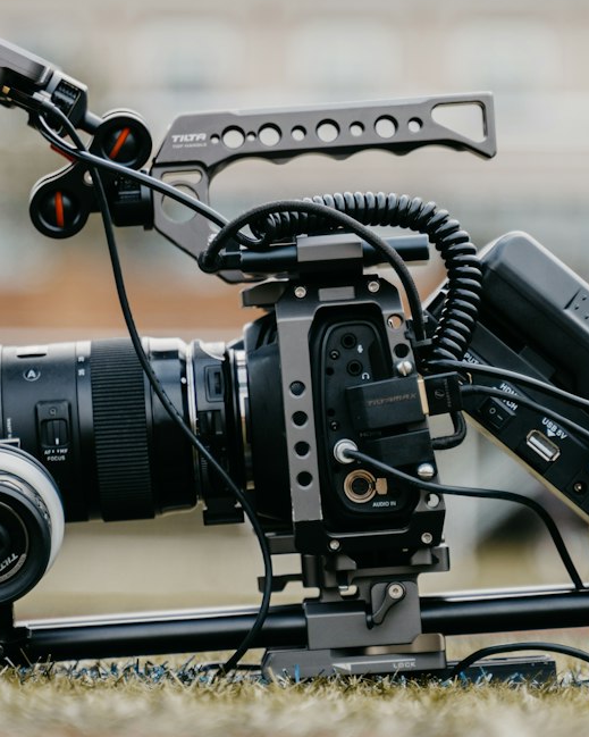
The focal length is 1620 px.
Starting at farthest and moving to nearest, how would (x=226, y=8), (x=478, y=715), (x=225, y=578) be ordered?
1. (x=226, y=8)
2. (x=225, y=578)
3. (x=478, y=715)

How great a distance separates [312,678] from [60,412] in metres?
0.65

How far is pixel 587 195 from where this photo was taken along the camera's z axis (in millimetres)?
29110

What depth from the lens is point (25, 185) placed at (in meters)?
17.3

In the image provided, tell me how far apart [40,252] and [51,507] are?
1919 centimetres

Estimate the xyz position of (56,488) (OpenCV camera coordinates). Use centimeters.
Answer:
(-42, 21, 283)

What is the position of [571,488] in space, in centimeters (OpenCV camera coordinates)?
(50, 22, 293)

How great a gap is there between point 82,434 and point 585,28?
120 feet

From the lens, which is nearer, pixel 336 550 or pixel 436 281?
pixel 336 550

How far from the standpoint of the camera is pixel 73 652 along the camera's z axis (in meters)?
2.91

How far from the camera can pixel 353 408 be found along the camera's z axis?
2.76 meters

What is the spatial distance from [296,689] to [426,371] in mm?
602

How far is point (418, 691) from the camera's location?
2.57m

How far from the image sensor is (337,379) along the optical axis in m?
2.80

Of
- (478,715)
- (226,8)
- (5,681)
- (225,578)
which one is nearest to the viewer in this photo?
(478,715)

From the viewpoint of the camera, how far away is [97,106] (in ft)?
64.7

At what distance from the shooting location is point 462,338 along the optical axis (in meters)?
2.85

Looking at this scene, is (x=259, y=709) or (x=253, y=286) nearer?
(x=259, y=709)

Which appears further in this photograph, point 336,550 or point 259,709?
point 336,550

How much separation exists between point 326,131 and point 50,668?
1065 millimetres

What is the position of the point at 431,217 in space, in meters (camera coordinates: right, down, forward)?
(0.25, -0.27, 2.89)

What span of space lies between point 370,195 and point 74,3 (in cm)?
3621

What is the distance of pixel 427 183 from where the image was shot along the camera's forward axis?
25668 mm
